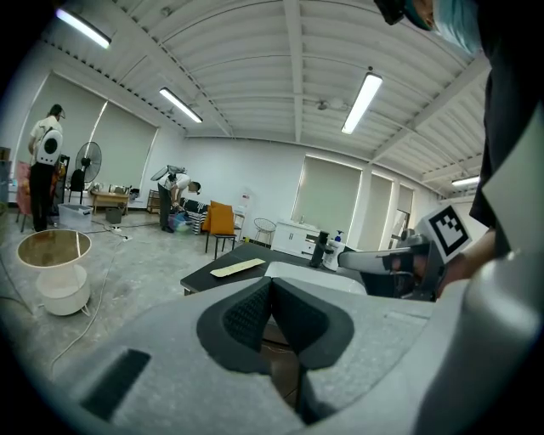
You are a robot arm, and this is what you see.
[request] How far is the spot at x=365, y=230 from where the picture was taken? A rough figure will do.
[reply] Around 300cm.
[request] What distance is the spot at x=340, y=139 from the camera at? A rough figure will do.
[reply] Estimated at 262cm.
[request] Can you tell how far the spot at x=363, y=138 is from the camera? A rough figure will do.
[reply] Around 226cm.
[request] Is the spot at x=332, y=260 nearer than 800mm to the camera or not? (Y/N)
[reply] Y
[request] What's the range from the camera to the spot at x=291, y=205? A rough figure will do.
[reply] The depth is 321cm.
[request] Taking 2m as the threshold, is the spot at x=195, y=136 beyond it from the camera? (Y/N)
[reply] Y
